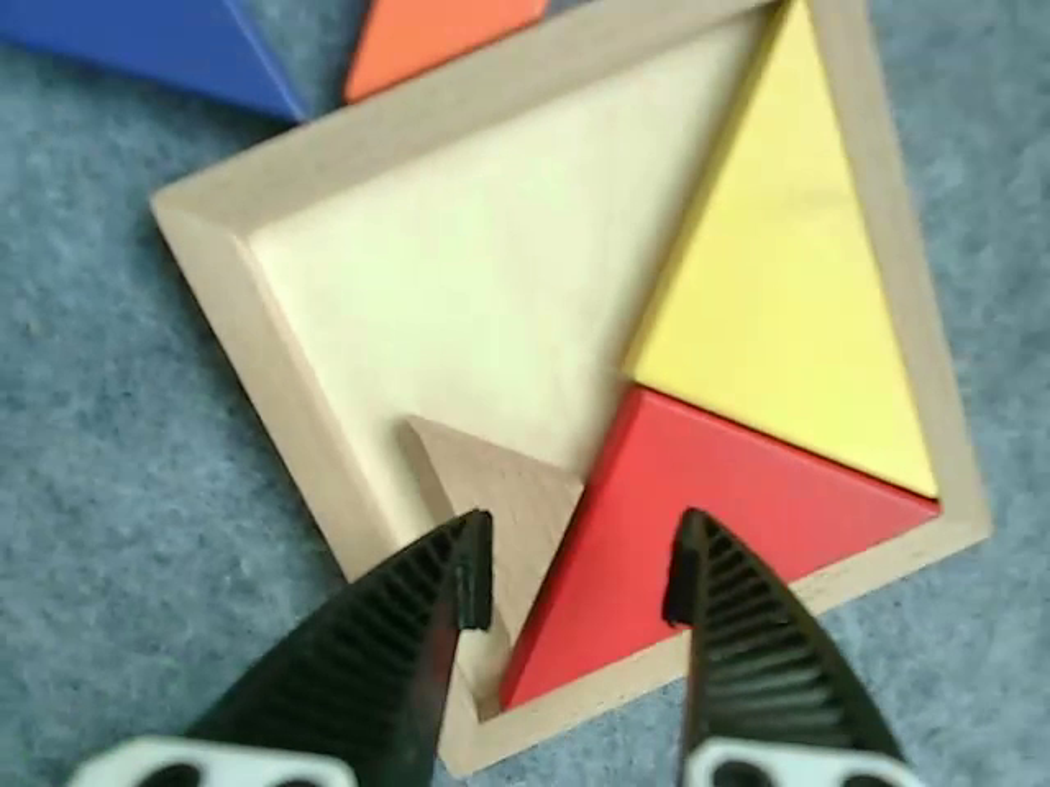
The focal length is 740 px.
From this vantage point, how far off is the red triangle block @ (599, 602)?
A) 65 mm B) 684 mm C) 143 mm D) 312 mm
C)

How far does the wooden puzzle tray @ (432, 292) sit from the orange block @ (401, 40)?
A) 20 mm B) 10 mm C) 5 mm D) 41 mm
D)

